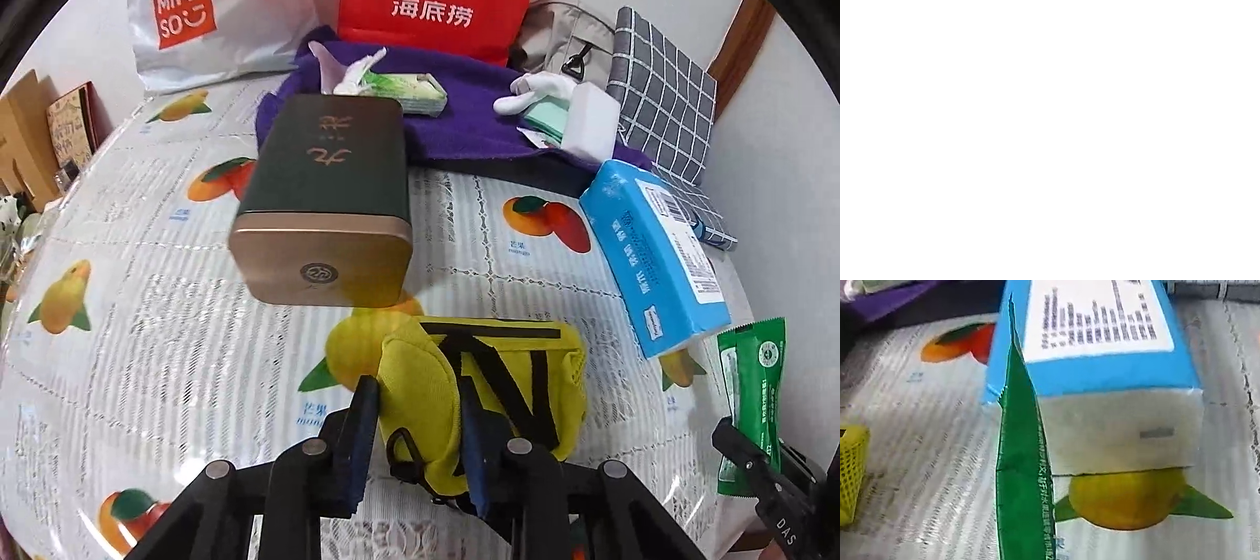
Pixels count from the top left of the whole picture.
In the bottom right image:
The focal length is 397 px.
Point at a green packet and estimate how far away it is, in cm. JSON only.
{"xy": [1022, 487], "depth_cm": 8.4}
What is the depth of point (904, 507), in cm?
20.6
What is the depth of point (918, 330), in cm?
31.3
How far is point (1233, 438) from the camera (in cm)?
18.4
